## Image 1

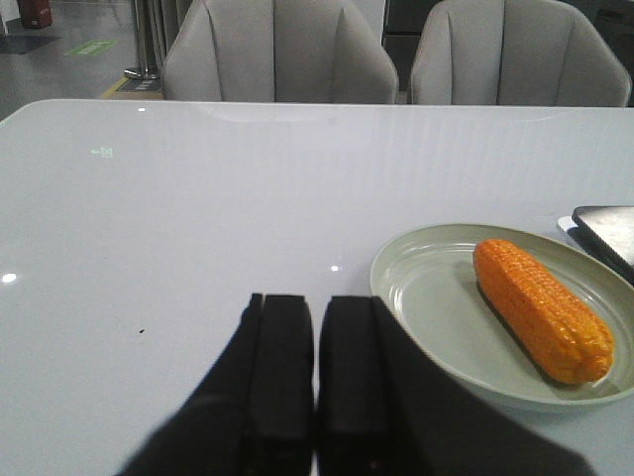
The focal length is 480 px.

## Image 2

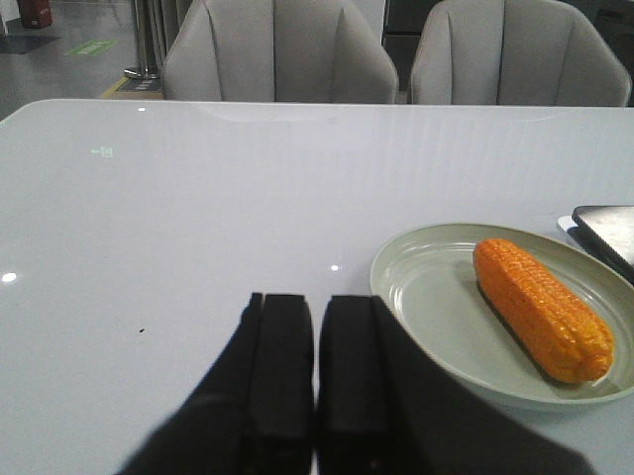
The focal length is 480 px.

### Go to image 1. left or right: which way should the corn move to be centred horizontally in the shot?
Left

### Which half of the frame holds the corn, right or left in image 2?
Right

